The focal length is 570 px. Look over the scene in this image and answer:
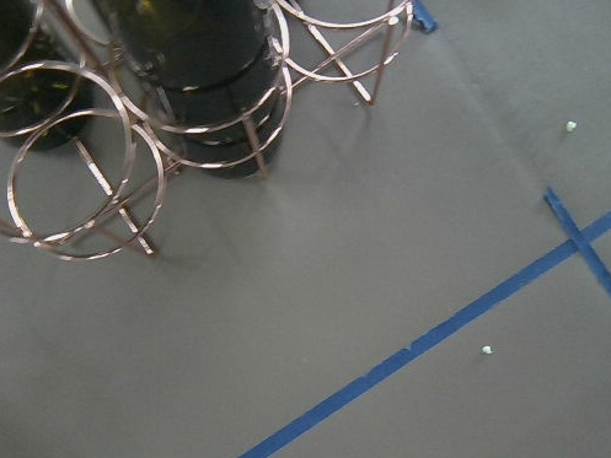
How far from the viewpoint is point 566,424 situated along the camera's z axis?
13.86 inches

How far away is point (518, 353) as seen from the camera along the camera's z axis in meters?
0.36

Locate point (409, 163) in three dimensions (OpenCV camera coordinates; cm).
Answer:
(7.0, -4.4, 38.4)

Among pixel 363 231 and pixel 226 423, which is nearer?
pixel 226 423

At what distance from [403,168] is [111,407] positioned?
0.24 metres

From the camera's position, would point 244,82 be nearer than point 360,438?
Yes

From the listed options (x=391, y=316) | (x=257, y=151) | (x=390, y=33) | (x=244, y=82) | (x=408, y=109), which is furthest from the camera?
(x=408, y=109)

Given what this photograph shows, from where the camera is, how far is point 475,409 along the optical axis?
35.4 centimetres

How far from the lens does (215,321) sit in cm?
36.4

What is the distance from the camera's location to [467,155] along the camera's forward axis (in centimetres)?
38.5

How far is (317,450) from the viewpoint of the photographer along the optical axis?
1.144ft

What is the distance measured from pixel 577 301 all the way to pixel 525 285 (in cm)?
3.4

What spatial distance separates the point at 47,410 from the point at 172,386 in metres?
0.08

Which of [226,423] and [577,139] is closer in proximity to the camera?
[226,423]

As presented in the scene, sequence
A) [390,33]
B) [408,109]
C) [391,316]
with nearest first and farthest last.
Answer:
[390,33]
[391,316]
[408,109]

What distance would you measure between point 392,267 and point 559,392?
130 millimetres

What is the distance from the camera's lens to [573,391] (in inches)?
14.00

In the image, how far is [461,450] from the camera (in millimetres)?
349

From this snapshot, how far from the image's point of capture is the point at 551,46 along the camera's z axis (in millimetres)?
400

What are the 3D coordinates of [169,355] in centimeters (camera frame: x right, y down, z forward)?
(-8.6, 8.0, 36.0)

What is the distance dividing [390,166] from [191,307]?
0.16m

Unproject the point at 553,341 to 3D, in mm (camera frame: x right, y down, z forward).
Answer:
(158, 72, 361)

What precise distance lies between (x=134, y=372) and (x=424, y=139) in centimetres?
24.3
